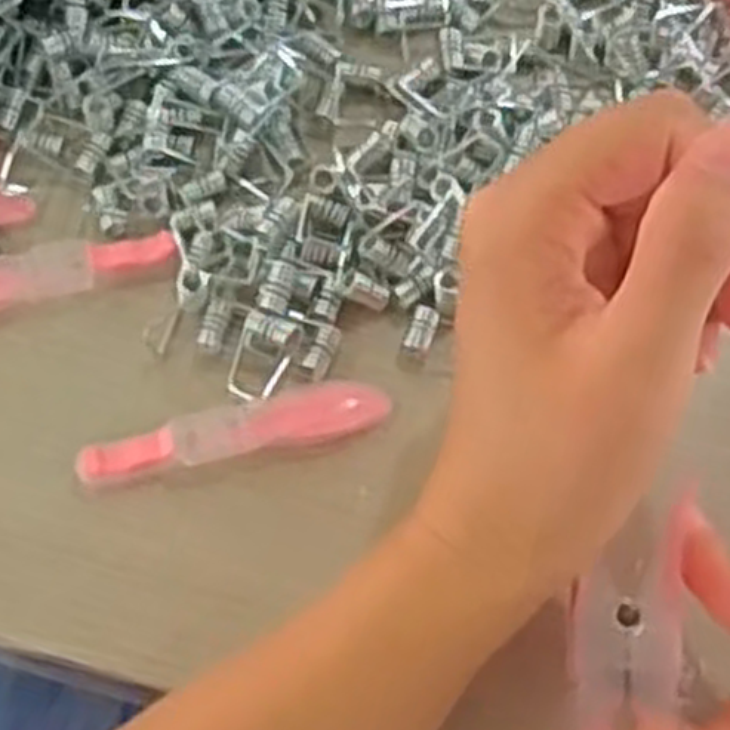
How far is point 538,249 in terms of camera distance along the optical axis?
234mm

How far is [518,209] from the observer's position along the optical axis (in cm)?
23.5

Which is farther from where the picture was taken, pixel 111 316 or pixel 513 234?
pixel 111 316

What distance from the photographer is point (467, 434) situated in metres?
0.249

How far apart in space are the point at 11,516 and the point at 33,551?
0.037 ft

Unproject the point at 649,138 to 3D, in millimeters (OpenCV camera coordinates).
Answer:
(56, -44, 233)

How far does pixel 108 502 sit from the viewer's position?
0.306 metres

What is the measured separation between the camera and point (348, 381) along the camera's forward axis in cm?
31.6

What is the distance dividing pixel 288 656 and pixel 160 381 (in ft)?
0.327

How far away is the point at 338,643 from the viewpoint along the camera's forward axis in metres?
0.246

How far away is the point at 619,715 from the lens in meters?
0.260

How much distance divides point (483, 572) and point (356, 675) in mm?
34

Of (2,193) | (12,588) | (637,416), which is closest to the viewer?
(637,416)

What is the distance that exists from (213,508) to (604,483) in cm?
11.6

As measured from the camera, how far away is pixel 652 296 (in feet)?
0.708

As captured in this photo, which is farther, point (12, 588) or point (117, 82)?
point (117, 82)

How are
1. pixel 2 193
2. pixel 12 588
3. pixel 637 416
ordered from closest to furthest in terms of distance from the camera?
1. pixel 637 416
2. pixel 12 588
3. pixel 2 193

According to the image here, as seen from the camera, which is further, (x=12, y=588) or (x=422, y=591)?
(x=12, y=588)

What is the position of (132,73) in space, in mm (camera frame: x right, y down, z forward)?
(-67, -84, 346)

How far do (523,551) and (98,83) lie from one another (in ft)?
0.628

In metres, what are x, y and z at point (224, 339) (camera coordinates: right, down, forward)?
(-0.038, -0.007, 0.322)

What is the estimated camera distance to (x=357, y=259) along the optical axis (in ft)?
1.059

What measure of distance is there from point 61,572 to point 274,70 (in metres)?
0.150
